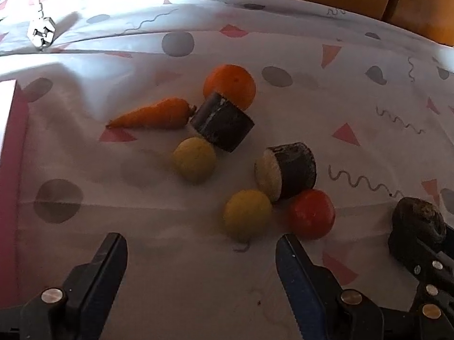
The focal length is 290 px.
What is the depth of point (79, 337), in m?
0.063
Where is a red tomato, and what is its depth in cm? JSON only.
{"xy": [310, 211], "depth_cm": 14.9}
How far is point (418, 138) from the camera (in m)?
0.234
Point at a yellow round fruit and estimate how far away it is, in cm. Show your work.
Pixel: (249, 209)
Opposite edges: (247, 189), (247, 239)
Size in the image = 239 - 189 = 50 px
Real size ≈ 2.7 cm
Distance = focal length × real size / size in the image = 290 × 2.7 / 50 = 15.7 cm
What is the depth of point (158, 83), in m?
0.236
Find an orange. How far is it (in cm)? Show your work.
Pixel: (230, 81)
Opposite edges: (207, 76), (255, 93)
Size in the image = √((255 - 207)² + (93 - 76)²) = 51 px
Real size ≈ 3.8 cm
Distance = focal length × real size / size in the image = 290 × 3.8 / 51 = 21.6 cm
